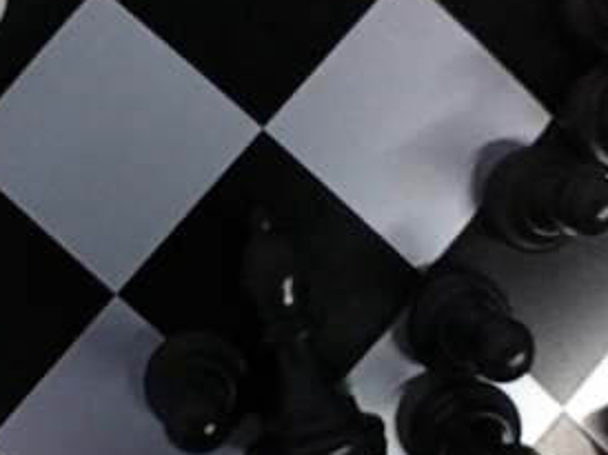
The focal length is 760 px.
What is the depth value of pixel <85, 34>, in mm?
102
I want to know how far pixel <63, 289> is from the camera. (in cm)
10.4
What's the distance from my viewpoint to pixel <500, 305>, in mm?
106
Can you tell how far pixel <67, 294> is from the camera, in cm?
10.4
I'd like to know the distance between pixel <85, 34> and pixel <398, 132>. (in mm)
47
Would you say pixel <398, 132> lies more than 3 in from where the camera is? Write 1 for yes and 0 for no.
1
